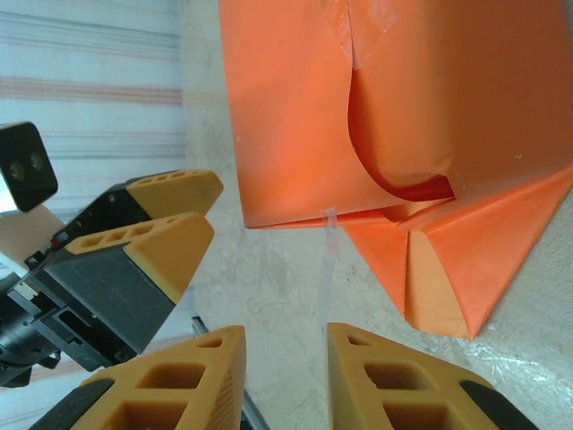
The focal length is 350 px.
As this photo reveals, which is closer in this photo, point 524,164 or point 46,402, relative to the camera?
point 524,164

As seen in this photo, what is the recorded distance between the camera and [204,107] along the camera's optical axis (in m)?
0.54

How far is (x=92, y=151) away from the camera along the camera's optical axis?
2.137ft

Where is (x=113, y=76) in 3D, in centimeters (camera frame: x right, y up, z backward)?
(-31.7, 25.2, -64.8)

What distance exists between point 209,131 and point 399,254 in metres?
0.40

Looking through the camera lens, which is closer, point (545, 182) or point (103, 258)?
point (545, 182)

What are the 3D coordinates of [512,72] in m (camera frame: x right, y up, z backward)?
(0.063, 0.039, -0.096)

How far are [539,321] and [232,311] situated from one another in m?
0.42

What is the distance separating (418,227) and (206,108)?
43.4 cm

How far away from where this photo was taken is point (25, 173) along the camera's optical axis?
18.2cm

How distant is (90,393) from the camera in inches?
2.38

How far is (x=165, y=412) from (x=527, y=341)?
142 millimetres

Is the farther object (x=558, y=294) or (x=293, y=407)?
(x=293, y=407)

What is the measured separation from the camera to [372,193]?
10.9cm

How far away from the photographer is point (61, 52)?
608 mm

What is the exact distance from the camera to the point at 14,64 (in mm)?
581

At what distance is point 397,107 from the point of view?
0.09 metres
